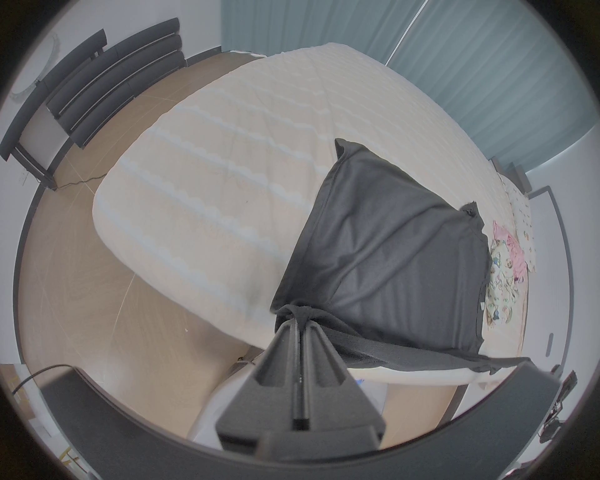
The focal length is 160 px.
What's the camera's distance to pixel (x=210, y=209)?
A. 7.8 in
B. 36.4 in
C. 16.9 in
A
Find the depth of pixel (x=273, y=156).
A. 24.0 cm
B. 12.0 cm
A
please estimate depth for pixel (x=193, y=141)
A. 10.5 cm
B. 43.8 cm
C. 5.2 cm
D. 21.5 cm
D
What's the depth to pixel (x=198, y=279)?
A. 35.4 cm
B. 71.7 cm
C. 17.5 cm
C
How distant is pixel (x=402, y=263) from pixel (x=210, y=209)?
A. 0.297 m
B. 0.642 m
A
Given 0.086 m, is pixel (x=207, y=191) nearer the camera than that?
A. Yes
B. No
B
